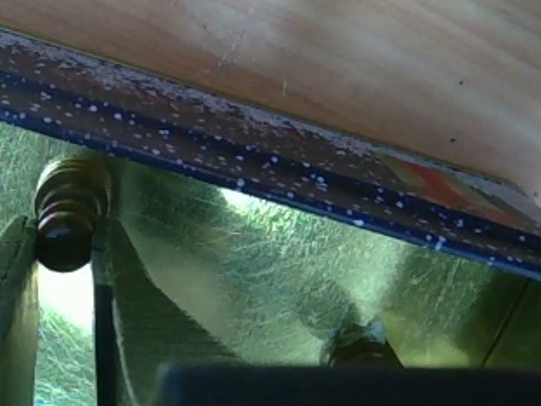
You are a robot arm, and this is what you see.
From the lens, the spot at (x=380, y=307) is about 18 centimeters away.
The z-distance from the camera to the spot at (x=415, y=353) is 18 centimeters.
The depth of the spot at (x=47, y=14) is 14 centimeters.
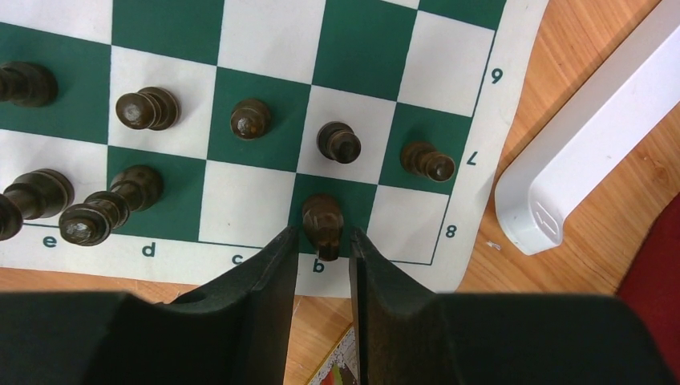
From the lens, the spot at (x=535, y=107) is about 16 centimeters away.
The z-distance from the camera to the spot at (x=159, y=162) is 14 centimeters.
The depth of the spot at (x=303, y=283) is 16 centimeters.
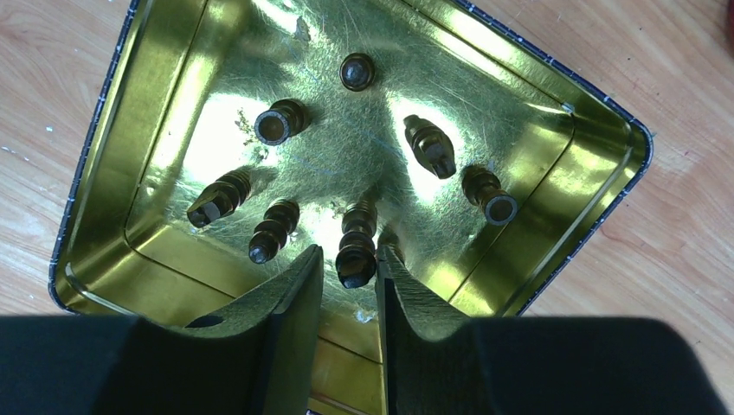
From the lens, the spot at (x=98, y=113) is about 12 centimeters away.
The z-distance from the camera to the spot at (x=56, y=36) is 16 centimeters.
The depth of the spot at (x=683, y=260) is 20 centimeters.
